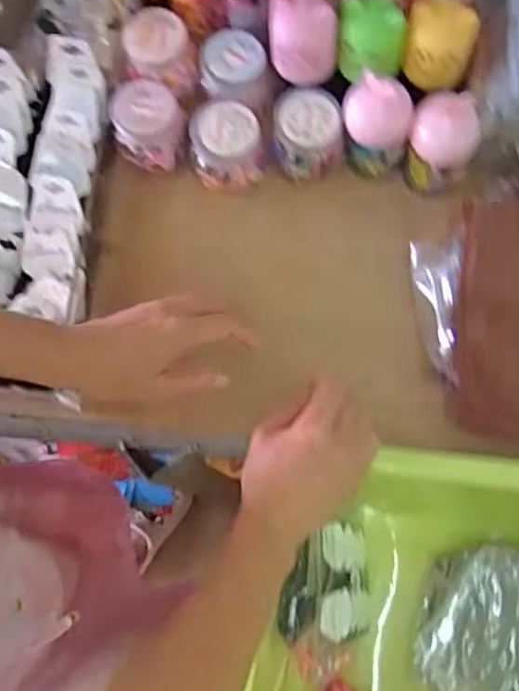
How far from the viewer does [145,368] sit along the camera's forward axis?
435 mm

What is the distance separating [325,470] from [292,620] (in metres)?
0.20

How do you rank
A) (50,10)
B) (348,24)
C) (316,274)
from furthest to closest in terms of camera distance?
(50,10) → (316,274) → (348,24)

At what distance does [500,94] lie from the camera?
1.579 feet

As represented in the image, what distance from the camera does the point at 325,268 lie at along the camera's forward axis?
55.7 cm

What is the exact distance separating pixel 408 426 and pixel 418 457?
0.169ft

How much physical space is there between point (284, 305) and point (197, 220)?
10.5 cm

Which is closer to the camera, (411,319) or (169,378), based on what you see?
(169,378)

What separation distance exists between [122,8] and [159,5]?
0.04 m

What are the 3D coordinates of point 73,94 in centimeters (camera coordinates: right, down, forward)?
(-15.3, -20.8, 55.7)

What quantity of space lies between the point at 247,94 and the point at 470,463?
355 millimetres

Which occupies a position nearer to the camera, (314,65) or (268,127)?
(314,65)

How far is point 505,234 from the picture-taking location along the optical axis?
486 mm

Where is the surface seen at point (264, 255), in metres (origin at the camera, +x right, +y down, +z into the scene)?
(0.006, -0.079, 0.564)

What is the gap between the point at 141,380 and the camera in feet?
1.43

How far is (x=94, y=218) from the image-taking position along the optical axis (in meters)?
0.57

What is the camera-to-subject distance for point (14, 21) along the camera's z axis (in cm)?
67.3

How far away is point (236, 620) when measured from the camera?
1.114 feet

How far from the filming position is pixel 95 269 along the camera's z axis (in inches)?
21.86

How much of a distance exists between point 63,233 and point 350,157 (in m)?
0.25

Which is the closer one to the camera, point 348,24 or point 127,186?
point 348,24

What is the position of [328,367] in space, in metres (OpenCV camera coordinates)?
(0.060, 0.020, 0.535)

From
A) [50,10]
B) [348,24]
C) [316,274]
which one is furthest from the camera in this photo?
[50,10]
